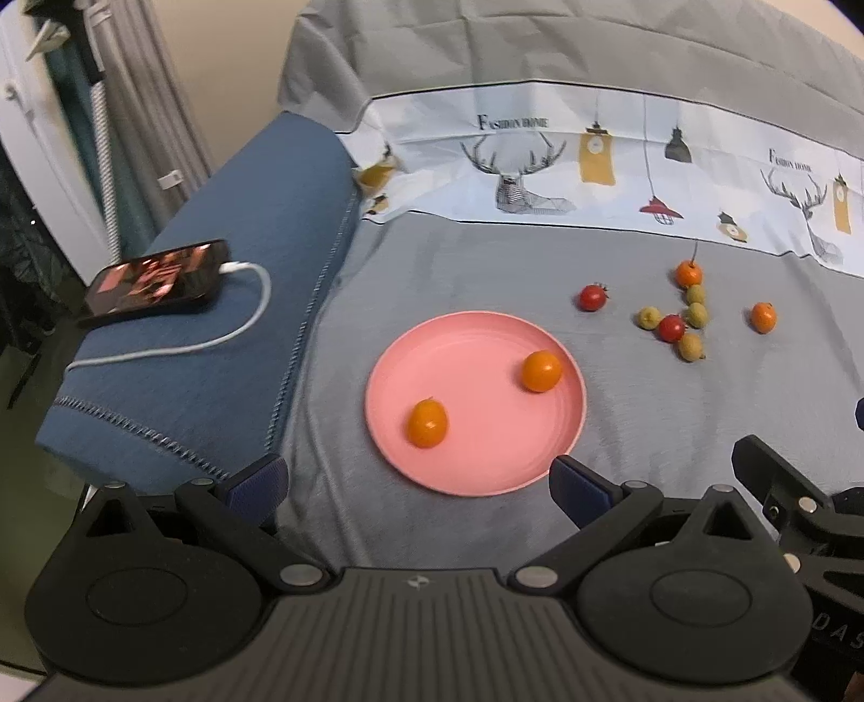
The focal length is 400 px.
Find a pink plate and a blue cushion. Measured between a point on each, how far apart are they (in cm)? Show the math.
Pink plate: at (486, 463), depth ≈ 33.1 cm
Blue cushion: at (216, 333), depth ≈ 28.0 cm
Gap across the image ≈ 23.8 cm
Depth gap = 33.1 - 28.0 = 5.1 cm
Total distance = √(gap across the image² + depth gap²) = √(23.8² + 5.1²) = 24.3 cm
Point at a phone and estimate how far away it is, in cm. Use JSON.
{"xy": [157, 278], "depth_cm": 28.5}
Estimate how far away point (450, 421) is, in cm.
35.9
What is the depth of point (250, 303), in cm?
30.9
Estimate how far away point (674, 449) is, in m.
0.31
